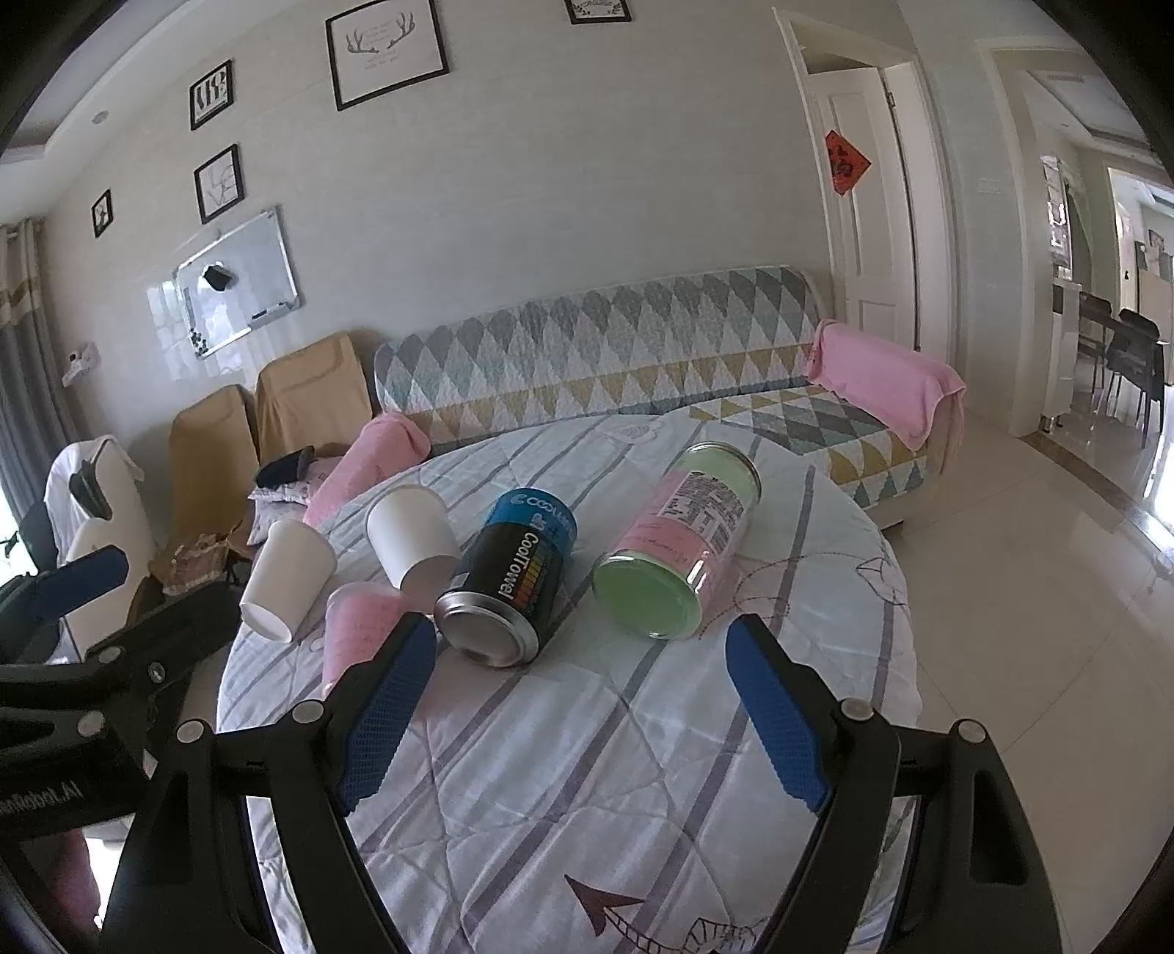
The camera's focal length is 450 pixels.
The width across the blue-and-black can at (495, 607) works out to 0.059 meters.
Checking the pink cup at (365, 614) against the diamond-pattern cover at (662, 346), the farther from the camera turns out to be the diamond-pattern cover.
